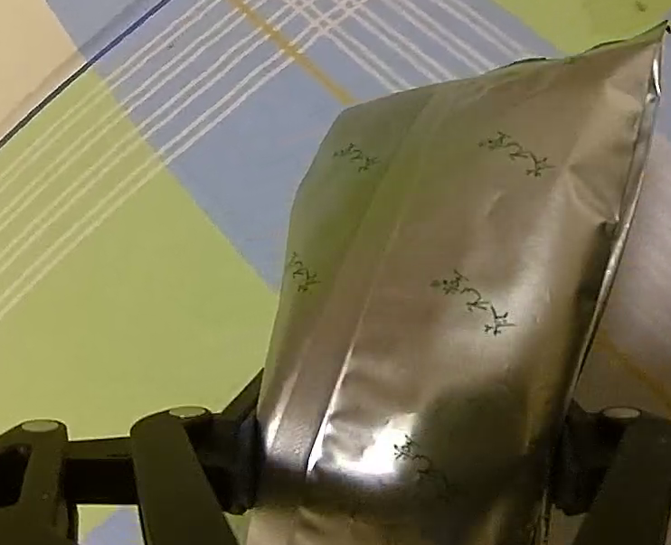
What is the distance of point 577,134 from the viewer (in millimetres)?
119

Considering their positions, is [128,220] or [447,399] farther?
[128,220]

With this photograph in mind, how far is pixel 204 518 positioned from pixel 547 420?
0.063 metres

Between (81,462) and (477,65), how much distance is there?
21.3cm

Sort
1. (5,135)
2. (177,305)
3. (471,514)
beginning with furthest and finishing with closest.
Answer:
1. (5,135)
2. (177,305)
3. (471,514)

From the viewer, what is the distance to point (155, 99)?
0.276 metres

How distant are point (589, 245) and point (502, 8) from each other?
0.579 ft

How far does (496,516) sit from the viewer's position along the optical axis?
0.359ft

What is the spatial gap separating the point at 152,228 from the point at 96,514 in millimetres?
113

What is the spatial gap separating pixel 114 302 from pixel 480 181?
17.6 cm

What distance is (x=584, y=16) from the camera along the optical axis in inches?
9.79

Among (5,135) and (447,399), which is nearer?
(447,399)

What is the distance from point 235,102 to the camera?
26.8cm

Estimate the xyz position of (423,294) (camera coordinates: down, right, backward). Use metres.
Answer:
(0.004, 0.015, -0.119)

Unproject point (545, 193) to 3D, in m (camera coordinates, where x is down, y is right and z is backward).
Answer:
(-0.014, 0.038, -0.117)

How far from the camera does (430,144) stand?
0.133 m

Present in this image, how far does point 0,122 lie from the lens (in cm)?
29.0

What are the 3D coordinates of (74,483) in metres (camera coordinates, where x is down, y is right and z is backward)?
(0.031, -0.039, -0.092)

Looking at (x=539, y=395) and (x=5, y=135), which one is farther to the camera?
(x=5, y=135)

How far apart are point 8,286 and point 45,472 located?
20.9 cm

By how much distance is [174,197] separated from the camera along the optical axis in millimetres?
261

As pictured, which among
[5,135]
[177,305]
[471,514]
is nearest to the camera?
[471,514]

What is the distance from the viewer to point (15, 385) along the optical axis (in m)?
0.253
